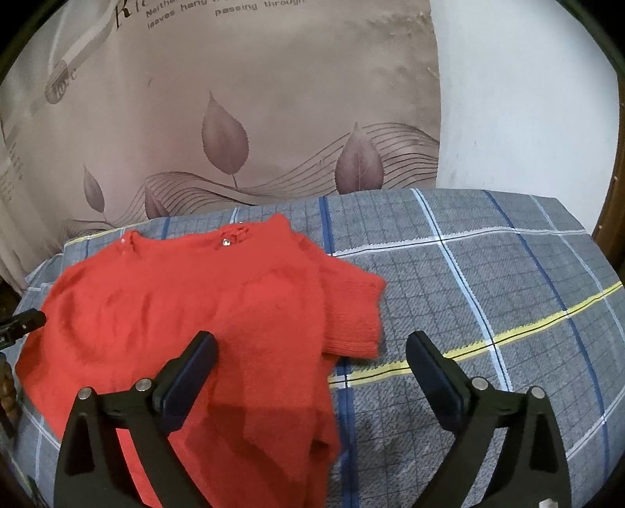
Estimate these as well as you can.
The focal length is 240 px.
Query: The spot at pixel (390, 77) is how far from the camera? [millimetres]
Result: 177
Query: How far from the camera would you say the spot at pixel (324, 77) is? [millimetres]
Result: 181
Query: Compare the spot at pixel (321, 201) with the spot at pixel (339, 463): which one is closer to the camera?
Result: spot at pixel (339, 463)
